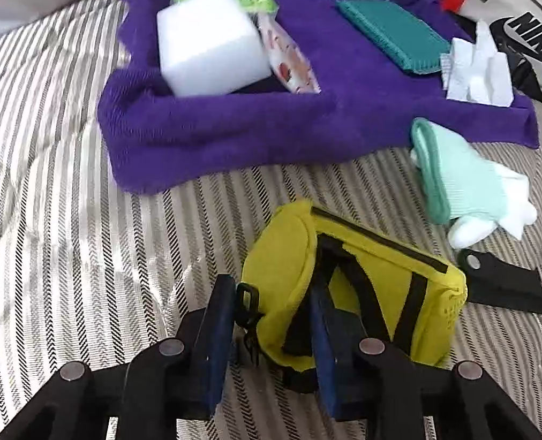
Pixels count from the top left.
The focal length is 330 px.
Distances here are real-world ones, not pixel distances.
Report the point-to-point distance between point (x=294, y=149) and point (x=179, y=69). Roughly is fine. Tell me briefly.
About 7 centimetres, straight-line.

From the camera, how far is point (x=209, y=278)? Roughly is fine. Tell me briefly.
14 centimetres from the camera.

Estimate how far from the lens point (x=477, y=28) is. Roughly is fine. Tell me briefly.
It's about 21 centimetres away.

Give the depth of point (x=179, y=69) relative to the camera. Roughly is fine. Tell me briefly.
14 centimetres or so.

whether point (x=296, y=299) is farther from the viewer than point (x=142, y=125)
No.

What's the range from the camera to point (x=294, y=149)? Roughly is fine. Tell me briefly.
I'd estimate 17 centimetres.

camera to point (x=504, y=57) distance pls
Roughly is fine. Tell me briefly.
The camera is 21 centimetres from point (x=504, y=57).

